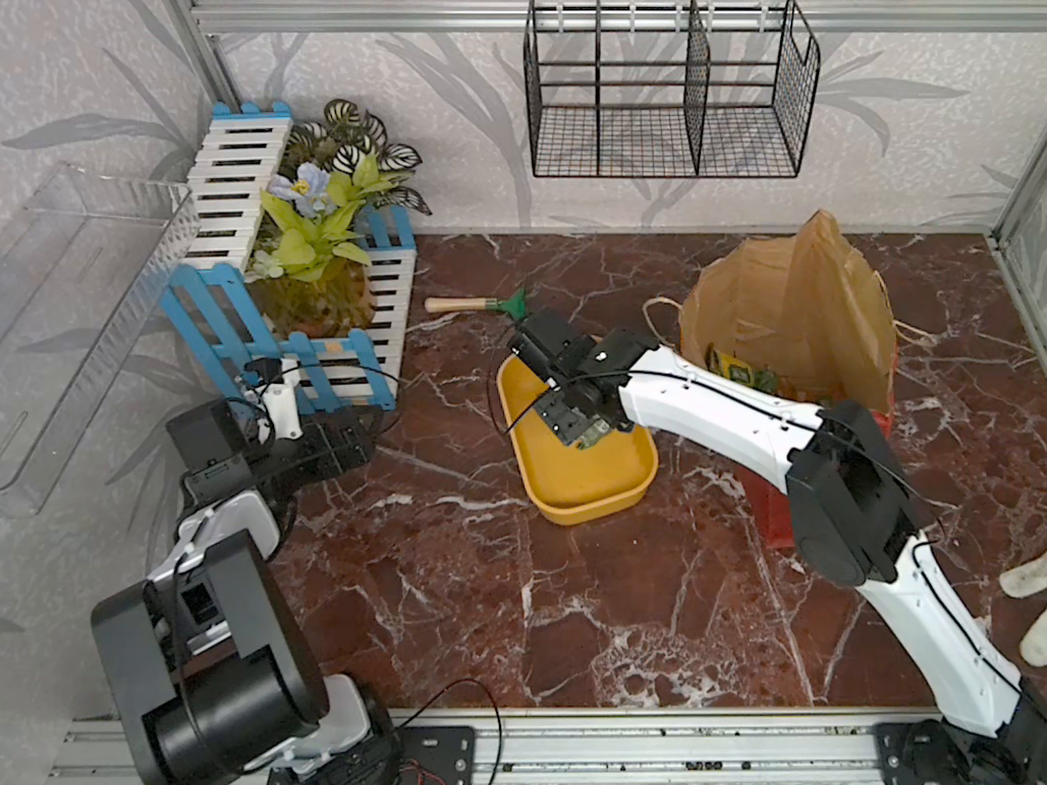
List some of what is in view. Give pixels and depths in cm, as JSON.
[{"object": "small green rake", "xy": [517, 306], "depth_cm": 116.1}, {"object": "potted artificial plant", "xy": [317, 274], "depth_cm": 92.3}, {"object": "black wire basket", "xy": [610, 89], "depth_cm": 107.5}]
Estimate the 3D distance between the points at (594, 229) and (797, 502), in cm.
77.3
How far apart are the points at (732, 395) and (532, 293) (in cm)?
58.2
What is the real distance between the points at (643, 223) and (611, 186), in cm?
9.4
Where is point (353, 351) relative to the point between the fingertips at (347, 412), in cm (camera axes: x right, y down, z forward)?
0.0, -7.2, 2.1
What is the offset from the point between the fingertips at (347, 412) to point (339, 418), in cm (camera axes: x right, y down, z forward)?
2.3, -0.7, -9.0
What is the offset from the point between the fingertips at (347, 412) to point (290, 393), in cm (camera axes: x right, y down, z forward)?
-3.0, -3.5, -9.0
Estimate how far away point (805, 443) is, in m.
0.581
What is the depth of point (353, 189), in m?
0.954
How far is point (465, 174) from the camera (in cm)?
118.8
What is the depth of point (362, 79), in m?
1.057
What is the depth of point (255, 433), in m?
0.825
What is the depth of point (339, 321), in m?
1.071
